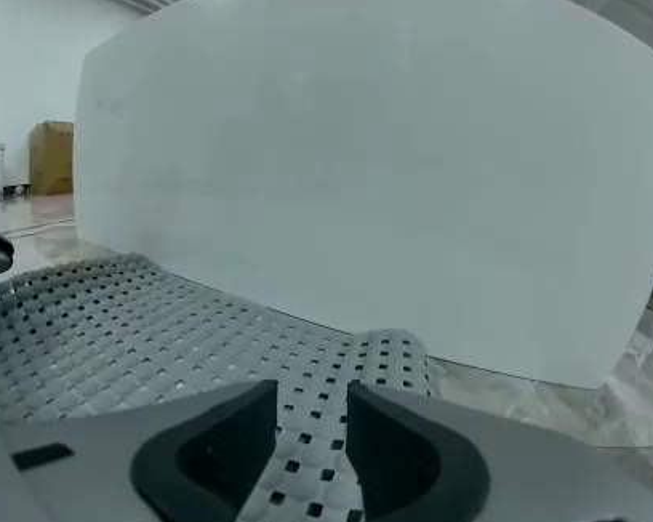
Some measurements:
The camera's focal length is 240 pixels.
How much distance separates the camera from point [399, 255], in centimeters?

~30.7 cm

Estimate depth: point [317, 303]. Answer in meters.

~0.356 m

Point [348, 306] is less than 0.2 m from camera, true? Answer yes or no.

no

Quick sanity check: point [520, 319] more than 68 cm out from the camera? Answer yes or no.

no

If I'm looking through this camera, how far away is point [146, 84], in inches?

~13.2 in

